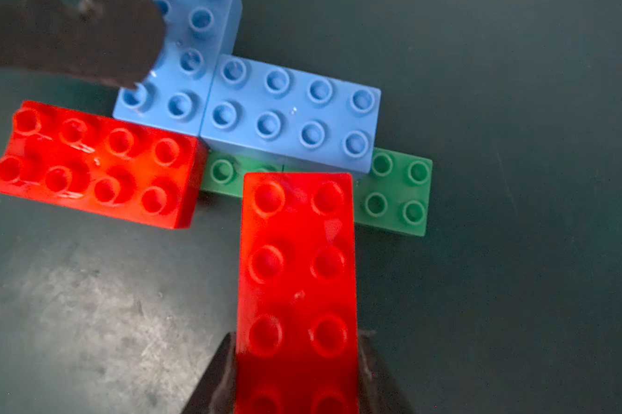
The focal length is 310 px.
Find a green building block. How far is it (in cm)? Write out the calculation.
Position in the image: (390, 193)
Edge pixels: (385, 228), (402, 153)
Span in the image = √((402 - 385)² + (228 - 153)²) = 77 px
Actual span ≈ 3.2 cm
Depth = focal length · actual span / span in the image = 310 · 3.2 / 77 = 12.9 cm
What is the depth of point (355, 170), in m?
0.117
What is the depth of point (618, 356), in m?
0.154
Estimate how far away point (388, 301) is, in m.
0.152
